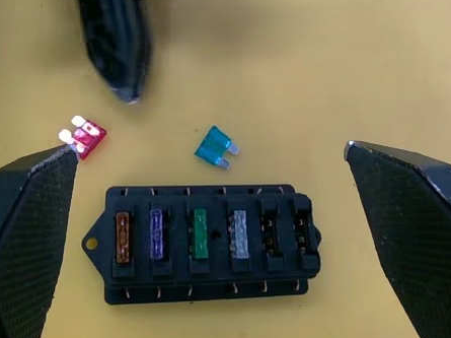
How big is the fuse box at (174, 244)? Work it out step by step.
True span ≈ 10.4 cm
Opposite edges: (83, 246), (318, 243)
Apparent span = √((318 - 83)² + (246 - 243)²) = 235 px
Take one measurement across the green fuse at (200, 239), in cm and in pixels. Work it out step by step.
True span ≈ 1.9 cm
Opposite edges: (200, 209), (200, 258)
Apparent span = 258 - 209 = 49 px
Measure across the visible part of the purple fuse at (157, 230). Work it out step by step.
True span ≈ 1.9 cm
Opposite edges: (157, 209), (157, 260)
Apparent span = 260 - 209 = 51 px
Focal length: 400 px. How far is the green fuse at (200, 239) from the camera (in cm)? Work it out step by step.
Distance from the camera = focal length · true span / apparent span = 400 · 1.9 / 49 = 15.5 cm
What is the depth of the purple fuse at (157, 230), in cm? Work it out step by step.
Distance from the camera = focal length · true span / apparent span = 400 · 1.9 / 51 = 14.9 cm
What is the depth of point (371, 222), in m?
0.096
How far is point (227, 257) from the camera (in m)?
0.164
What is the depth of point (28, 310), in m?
0.072
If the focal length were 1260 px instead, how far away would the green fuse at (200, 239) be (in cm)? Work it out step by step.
Distance from the camera = focal length · true span / apparent span = 1260 · 1.9 / 49 = 48.9 cm
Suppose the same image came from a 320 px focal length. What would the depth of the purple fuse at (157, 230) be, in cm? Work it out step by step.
Distance from the camera = focal length · true span / apparent span = 320 · 1.9 / 51 = 11.9 cm
